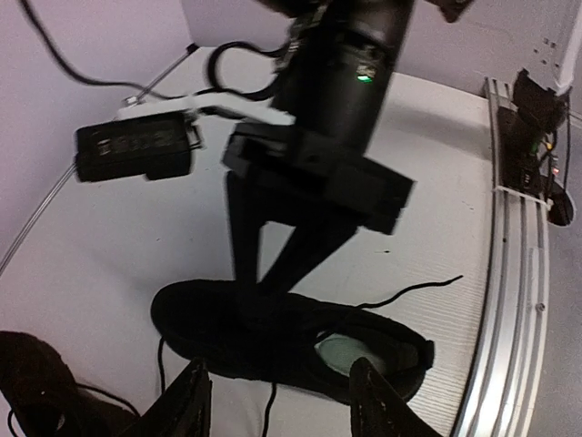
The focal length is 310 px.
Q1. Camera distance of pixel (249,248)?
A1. 14.9 cm

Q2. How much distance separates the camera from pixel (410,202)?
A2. 39.3 cm

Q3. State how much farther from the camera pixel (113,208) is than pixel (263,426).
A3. 18.3 cm

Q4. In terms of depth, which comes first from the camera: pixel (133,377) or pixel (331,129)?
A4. pixel (331,129)

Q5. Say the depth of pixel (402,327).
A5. 22.1 cm

